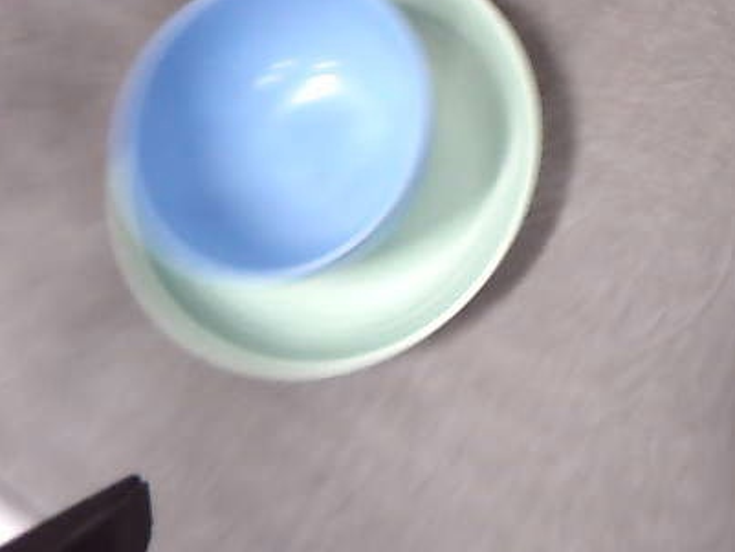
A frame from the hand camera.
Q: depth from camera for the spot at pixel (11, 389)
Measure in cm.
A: Roughly 42.6cm
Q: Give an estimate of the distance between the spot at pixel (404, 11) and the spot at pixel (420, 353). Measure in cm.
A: Roughly 16.3cm
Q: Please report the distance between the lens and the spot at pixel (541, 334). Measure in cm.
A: Roughly 34.1cm
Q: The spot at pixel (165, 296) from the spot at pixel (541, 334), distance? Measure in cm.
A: Roughly 18.2cm
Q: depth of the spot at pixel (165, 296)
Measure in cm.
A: Roughly 40.8cm
